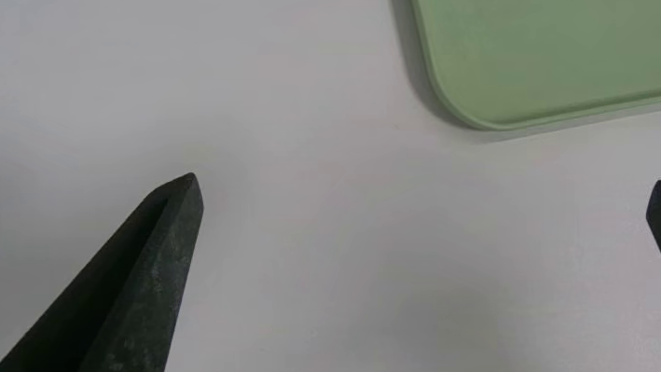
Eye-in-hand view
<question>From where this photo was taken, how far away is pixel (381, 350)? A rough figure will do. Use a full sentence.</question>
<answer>Pixel (381, 350) sits 10 in from the camera.</answer>
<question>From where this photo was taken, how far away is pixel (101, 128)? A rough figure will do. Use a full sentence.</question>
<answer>Pixel (101, 128) sits 10 in from the camera.</answer>
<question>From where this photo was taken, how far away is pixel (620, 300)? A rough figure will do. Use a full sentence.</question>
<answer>Pixel (620, 300) sits 11 in from the camera.</answer>
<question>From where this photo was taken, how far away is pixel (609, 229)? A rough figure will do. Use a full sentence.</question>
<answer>Pixel (609, 229) sits 12 in from the camera.</answer>
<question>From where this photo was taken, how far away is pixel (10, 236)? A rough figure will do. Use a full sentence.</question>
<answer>Pixel (10, 236) sits 10 in from the camera.</answer>
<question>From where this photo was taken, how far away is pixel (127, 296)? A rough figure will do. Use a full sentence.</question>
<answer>Pixel (127, 296) sits 4 in from the camera.</answer>
